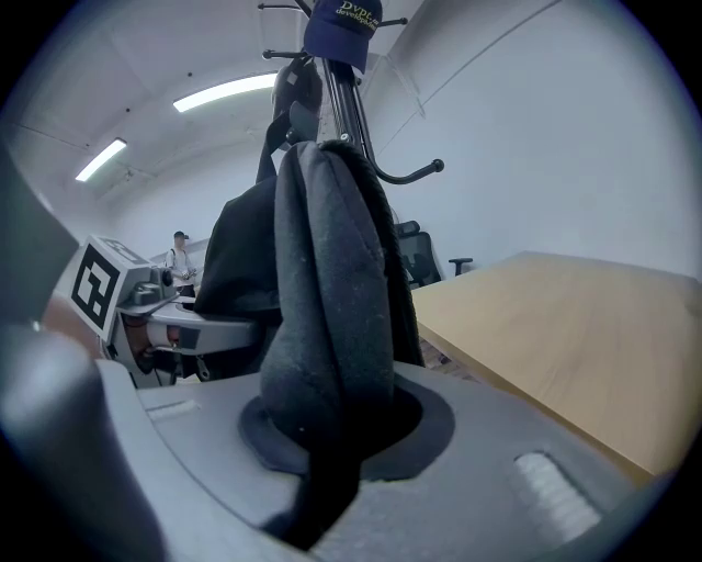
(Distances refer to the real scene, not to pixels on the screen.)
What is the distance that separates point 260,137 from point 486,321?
11.683ft

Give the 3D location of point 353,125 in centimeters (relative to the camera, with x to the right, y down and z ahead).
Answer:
(0.3, -22.4, 19.6)

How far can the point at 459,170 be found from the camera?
1.022 metres

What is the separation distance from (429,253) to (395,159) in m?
1.204

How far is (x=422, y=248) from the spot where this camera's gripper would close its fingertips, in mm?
1627

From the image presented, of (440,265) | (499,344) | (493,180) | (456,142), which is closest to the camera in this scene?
(499,344)

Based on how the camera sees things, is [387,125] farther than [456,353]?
Yes

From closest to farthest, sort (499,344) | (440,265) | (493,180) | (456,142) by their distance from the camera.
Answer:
(499,344) < (493,180) < (456,142) < (440,265)

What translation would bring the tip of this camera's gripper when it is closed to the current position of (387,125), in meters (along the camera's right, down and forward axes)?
(0.447, -1.891, 1.481)

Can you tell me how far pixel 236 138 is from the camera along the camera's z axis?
193.1 cm

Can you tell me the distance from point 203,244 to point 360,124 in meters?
3.253

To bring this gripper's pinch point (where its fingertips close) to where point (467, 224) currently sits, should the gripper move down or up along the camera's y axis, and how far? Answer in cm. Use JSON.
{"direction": "up", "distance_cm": 45.5}

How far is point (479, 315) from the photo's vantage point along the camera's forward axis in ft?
1.005

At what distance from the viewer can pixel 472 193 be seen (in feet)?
3.243

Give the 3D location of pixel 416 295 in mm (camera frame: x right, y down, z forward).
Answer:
(198, 61, 487)

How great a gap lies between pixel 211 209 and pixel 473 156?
3453 mm

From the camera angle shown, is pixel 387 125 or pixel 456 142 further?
pixel 387 125

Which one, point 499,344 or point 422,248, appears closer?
point 499,344

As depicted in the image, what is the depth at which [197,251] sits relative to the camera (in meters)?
2.214

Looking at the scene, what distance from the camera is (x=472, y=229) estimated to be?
108.0cm

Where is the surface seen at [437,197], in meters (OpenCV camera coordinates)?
(0.774, -0.717, 1.324)

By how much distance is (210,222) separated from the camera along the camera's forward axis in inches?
86.06

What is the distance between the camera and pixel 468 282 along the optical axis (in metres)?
0.506

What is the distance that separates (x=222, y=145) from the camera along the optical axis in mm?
1942

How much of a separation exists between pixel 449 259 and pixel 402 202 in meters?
0.909

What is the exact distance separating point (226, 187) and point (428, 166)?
125.66 inches
